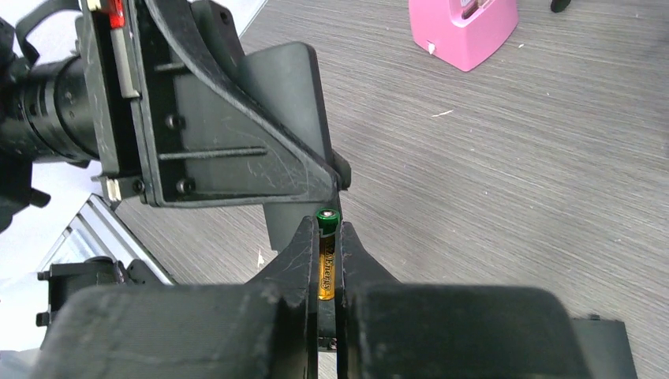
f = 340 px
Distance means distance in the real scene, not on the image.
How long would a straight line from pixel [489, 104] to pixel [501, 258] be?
They're about 7.1 inches apart.

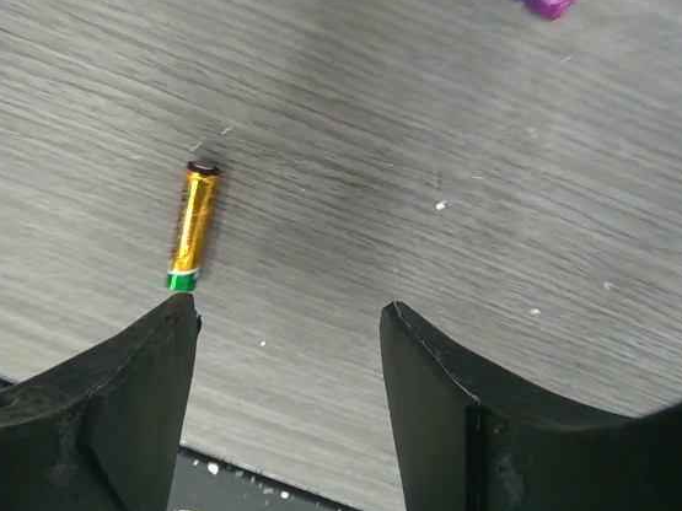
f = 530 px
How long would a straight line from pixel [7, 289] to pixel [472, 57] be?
They're about 6.9 inches apart.

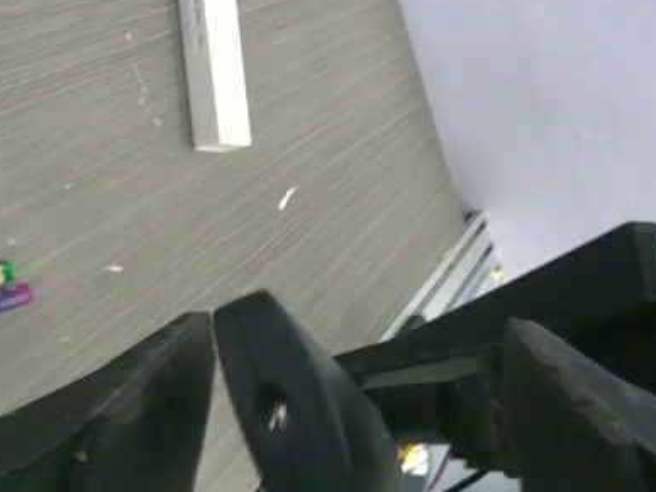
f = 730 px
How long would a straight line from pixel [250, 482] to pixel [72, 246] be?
They're about 7.7 inches apart.

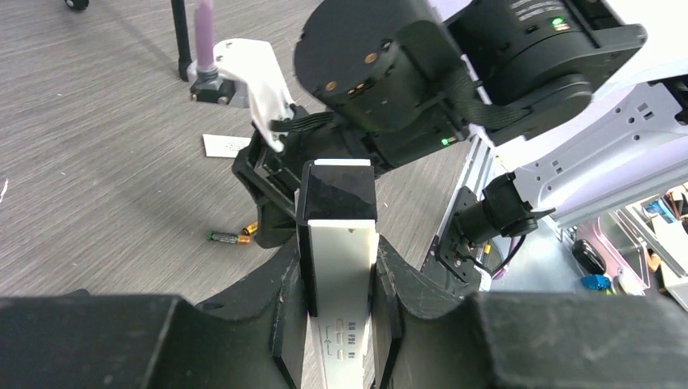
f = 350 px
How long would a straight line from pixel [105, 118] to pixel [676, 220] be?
They're about 64.2 inches apart.

